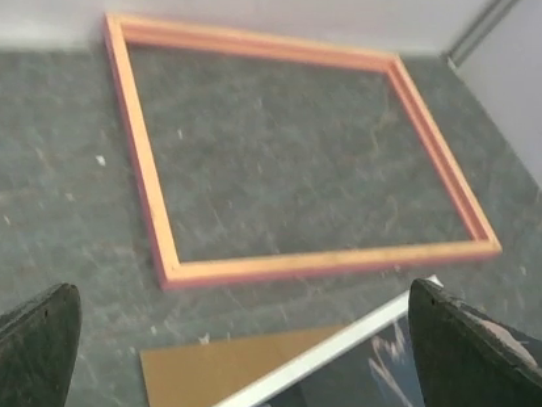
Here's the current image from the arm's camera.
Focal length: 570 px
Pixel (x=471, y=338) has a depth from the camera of 0.11 m.
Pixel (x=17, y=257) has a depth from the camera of 0.46 m.
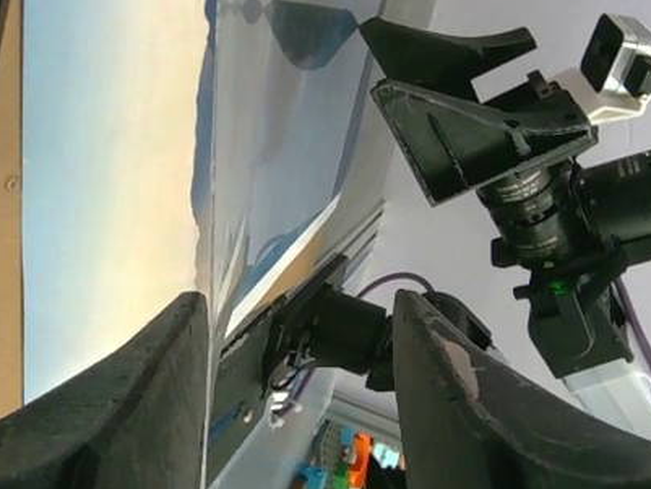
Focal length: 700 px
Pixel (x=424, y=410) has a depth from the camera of 0.10 m.
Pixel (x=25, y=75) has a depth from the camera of 0.17 m.
